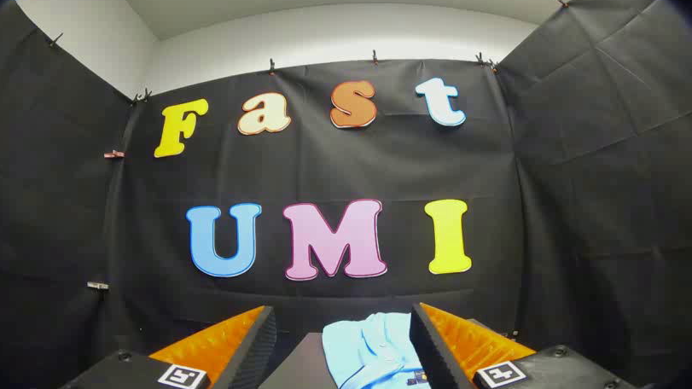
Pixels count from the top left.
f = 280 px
Q: From the camera, how far is the washing machine at (303, 374), in cm? Reply in plain English.
A: The distance from the camera to the washing machine at (303, 374) comes out to 34.4 centimeters.
Q: Which is the more faraway one, the light blue garment at (375, 356) or point (241, 208)? Reply in plain English.
A: Looking at the light blue garment at (375, 356) and point (241, 208), the one further back is point (241, 208).
Q: I want the one farther from the camera, point (331, 36) or point (421, 185). Reply in plain English.
A: Checking point (331, 36) against point (421, 185), the farther from the camera turns out to be point (331, 36).
Q: What's the as-the-crow-flies distance from point (146, 308) to the washing machine at (303, 374), in cm? Reply in plain English.
A: The distance separating point (146, 308) and the washing machine at (303, 374) is roughly 95.6 centimeters.
Q: camera to point (196, 40) distance pls
I need it in cm. Reply in plain English.
A: As far as I can tell, point (196, 40) is 171.3 centimeters from the camera.
Q: Length of the straight line joining the light blue garment at (375, 356) and point (331, 36), in cm? Reply in plain English.
A: The distance of the light blue garment at (375, 356) from point (331, 36) is about 196.2 centimeters.
Q: whats closer to the camera point (146, 308) or point (222, 40)
Reply in plain English.
A: In this photo, of point (146, 308) and point (222, 40), the one closer to the camera is point (146, 308).
Q: What depth does the camera see point (159, 43) at, in cm? Reply in plain English.
A: Along the camera's viewing axis, point (159, 43) is 176.9 centimeters out.
